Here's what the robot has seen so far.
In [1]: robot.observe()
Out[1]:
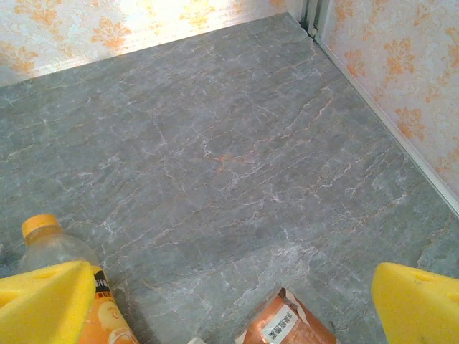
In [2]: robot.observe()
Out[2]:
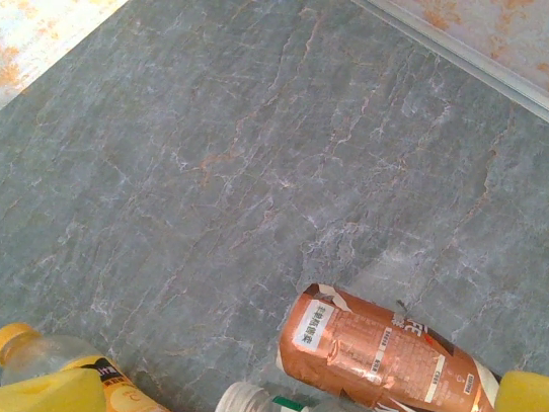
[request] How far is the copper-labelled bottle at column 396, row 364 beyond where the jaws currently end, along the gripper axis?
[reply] 8.7 centimetres
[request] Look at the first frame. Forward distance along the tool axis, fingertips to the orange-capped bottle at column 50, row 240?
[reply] 13.0 centimetres
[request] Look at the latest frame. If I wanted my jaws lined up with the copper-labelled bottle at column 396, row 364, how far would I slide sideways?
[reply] Right: 5.0 centimetres
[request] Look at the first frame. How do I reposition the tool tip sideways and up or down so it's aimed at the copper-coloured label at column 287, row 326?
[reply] Right: 3.7 centimetres, then down: 10.9 centimetres
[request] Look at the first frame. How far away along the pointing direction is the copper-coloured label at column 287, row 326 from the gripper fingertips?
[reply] 5.7 centimetres
